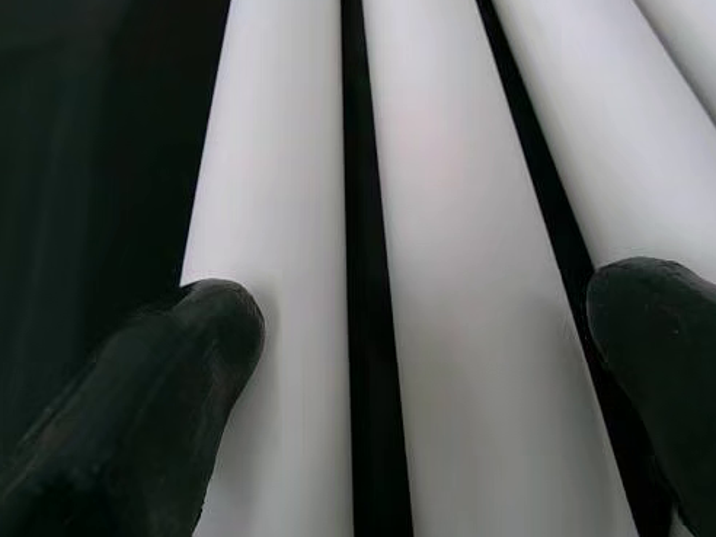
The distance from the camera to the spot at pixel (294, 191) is 5.1 inches.
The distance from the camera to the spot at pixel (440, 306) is 4.3 inches.
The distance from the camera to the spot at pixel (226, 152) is 5.3 inches.
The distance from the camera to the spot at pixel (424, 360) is 4.1 inches.
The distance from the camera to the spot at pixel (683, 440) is 2.9 inches.
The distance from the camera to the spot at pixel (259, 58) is 5.9 inches.
